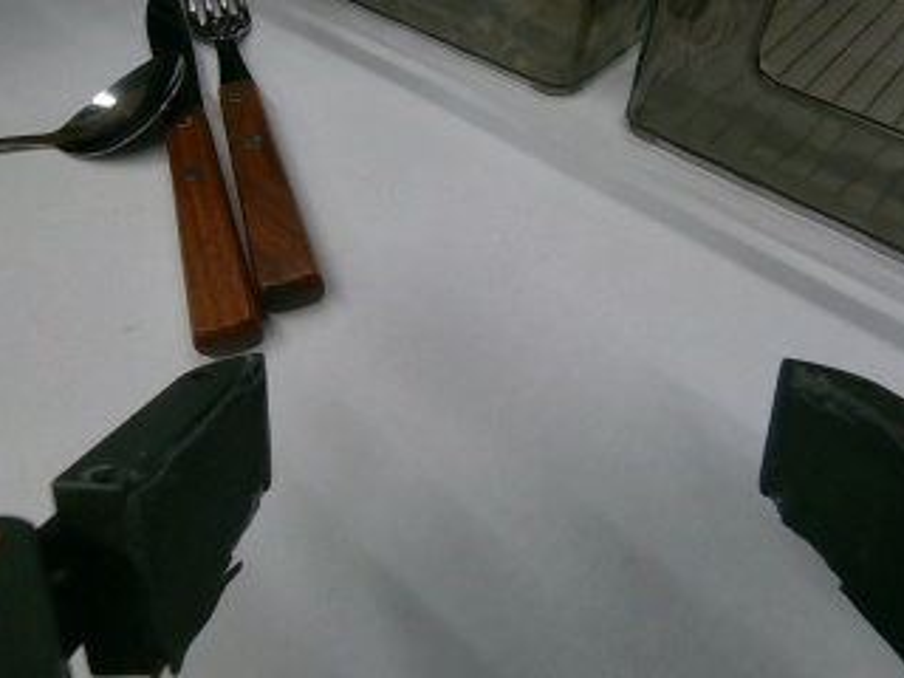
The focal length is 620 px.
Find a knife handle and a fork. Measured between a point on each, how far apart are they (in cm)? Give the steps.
Knife handle: pixel (224, 303), depth ~ 14.6 cm
Fork: pixel (289, 283), depth ~ 15.1 cm
Gap across the image ~ 1.5 cm
Depth gap = 15.1 - 14.6 = 0.5 cm
Distance = sqrt(gap across the image**2 + depth gap**2) = sqrt(1.5**2 + 0.5**2) = 1.6 cm
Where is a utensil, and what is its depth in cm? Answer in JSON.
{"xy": [111, 120], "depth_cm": 19.0}
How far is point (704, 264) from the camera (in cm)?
16.5
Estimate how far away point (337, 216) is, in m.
0.179
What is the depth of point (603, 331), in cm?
15.2
